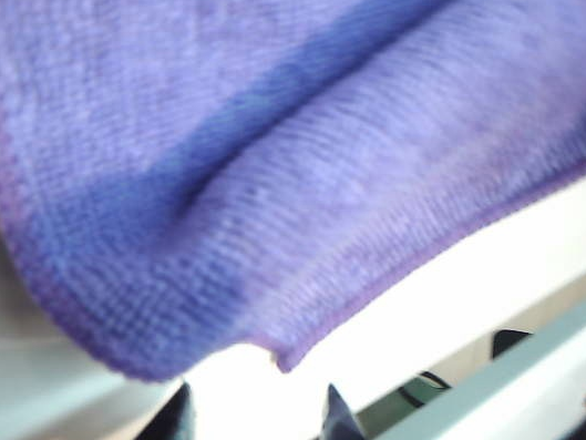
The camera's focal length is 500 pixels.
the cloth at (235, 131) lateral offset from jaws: Left: 7 mm.
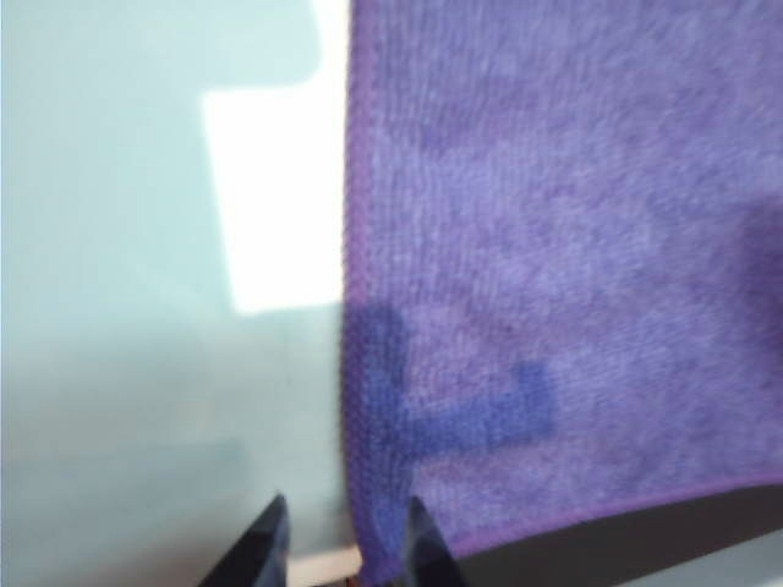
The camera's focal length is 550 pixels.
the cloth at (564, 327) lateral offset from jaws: Right: 48 mm.
